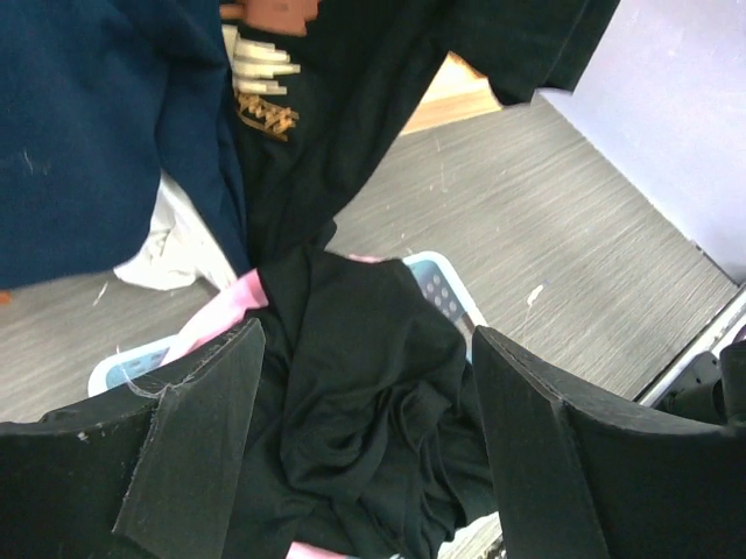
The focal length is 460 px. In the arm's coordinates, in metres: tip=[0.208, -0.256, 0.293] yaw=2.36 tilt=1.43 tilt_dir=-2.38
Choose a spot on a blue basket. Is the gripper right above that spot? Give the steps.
Blue basket: pixel (441, 285)
Going straight down, the gripper lands at: (316, 428)
Offset right in the image ≈ 0.110 m
Offset up in the image ≈ 0.149 m
Image right, in the arm's axes = (cos(yaw), sin(yaw)) = (cos(2.36), sin(2.36)) = (-0.710, 0.704)
Image up, in the arm's axes = (-sin(yaw), cos(yaw)) = (-0.704, -0.710)
Move = offset right × image right + offset up × image up = 0.110 × (-0.710, 0.704) + 0.149 × (-0.704, -0.710) = (-0.183, -0.028) m
New position = tip + move = (0.208, -0.256) + (-0.183, -0.028) = (0.025, -0.284) m
Distance to move = √((-0.183)² + (-0.028)²) = 0.185 m
Lined up (within 0.02 m)? 0.185 ≥ 0.02, so no
